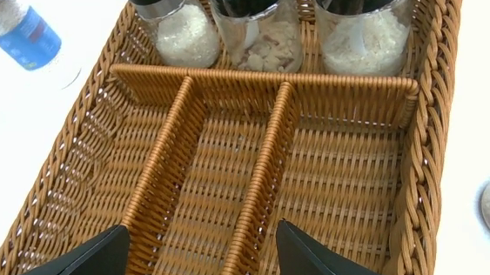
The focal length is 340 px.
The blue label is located 14 in from the end effector's fingertips.
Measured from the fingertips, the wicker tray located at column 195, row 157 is 7 in away.
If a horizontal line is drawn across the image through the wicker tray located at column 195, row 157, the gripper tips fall below it.
